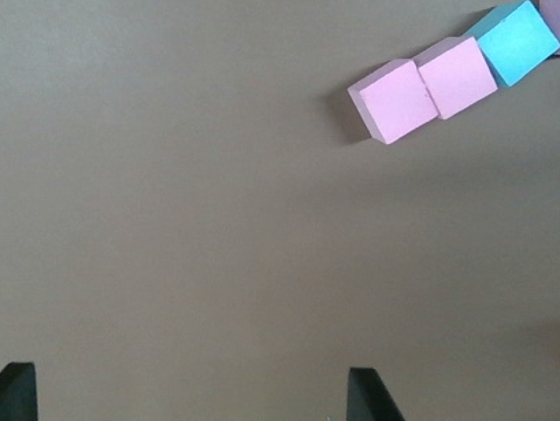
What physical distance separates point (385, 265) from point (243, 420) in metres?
0.274

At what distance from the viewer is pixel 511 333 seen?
0.696 m

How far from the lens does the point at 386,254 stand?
2.135ft

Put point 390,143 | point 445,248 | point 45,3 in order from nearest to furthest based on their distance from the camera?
point 45,3 → point 390,143 → point 445,248

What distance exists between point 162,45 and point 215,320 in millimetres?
330

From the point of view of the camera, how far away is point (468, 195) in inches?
25.21

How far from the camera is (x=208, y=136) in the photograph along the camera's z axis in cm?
59.1

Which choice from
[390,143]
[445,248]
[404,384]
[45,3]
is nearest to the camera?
[45,3]

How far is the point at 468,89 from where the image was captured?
54.2 centimetres

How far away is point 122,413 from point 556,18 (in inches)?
26.74

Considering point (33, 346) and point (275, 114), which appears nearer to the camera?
point (275, 114)

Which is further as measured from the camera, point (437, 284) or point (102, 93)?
point (437, 284)

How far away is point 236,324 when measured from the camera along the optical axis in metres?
0.658

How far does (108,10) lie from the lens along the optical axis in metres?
0.543

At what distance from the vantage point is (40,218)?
598 mm

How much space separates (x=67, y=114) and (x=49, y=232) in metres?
0.142

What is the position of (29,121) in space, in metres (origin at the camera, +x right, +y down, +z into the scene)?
(-0.281, -0.100, 0.566)

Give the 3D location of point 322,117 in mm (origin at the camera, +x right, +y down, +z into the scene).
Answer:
(46, -104, 598)

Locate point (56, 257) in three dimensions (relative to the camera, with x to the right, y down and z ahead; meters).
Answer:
(-0.267, 0.056, 0.612)

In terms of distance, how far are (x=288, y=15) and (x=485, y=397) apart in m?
0.537

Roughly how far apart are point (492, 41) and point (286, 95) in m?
0.210

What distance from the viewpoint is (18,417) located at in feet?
0.439

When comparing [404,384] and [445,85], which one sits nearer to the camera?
[445,85]
